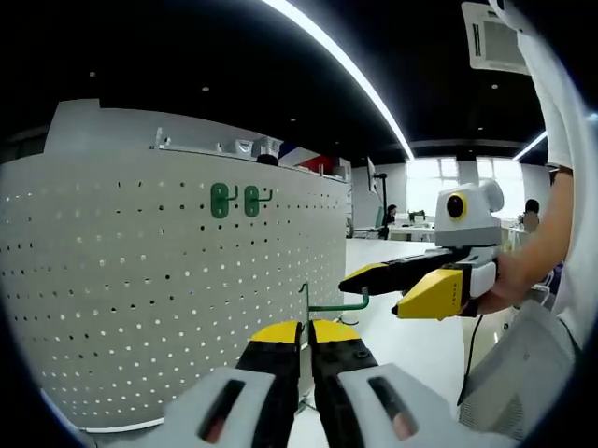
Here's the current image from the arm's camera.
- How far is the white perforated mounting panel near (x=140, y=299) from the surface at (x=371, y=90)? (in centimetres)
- About 283.6cm apart.
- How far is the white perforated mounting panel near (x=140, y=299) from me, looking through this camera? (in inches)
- I'd estimate 6.0in.
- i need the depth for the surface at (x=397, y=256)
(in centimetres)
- Roughly 120.6cm from the viewpoint.
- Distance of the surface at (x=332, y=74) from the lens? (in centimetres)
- 201.5cm from the camera.
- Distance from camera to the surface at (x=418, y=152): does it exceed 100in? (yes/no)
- Yes.
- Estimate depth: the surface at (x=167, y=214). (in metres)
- Around 0.181m.
